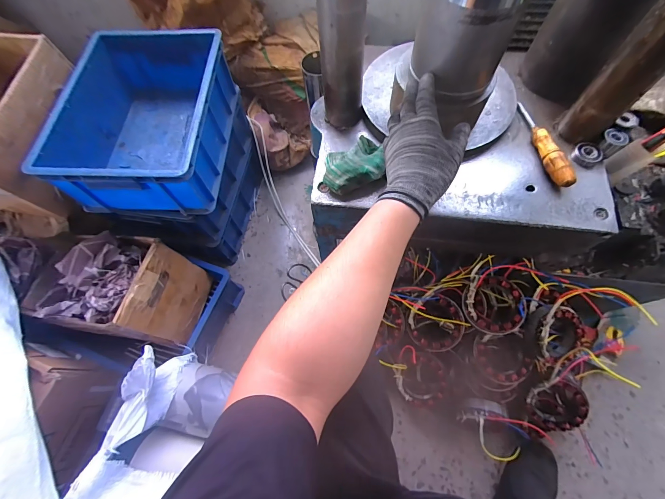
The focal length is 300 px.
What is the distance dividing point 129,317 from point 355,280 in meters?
0.51

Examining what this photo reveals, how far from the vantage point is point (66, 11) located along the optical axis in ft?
3.37

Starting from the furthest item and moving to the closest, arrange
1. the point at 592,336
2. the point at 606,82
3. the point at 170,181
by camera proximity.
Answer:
the point at 592,336 → the point at 170,181 → the point at 606,82

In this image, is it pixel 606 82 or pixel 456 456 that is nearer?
pixel 606 82

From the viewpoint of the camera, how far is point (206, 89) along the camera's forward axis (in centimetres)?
62.3

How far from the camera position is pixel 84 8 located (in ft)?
3.44

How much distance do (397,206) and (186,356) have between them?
1.881 ft

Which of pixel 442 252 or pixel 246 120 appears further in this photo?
pixel 246 120

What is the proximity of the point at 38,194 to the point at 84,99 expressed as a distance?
0.23 metres

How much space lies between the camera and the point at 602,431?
0.73 metres

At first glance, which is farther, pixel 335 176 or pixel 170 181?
pixel 170 181

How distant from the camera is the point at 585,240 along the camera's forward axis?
0.50 m

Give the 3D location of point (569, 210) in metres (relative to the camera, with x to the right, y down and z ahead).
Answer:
(0.361, -0.059, 0.462)

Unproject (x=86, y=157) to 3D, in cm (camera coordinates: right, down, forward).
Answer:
(-54.5, -20.4, 67.1)

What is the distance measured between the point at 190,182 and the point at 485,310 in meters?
0.66

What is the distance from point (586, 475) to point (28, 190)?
138.2cm

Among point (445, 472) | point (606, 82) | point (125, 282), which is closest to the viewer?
point (606, 82)

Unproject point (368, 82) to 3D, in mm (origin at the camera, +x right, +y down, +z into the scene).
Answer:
(67, -307, 558)

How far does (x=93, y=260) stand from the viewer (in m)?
0.66

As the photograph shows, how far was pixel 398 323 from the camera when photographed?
0.67 metres

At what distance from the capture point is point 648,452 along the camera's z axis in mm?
713

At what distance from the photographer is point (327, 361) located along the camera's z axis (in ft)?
0.96

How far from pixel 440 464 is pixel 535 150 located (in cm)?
71.3
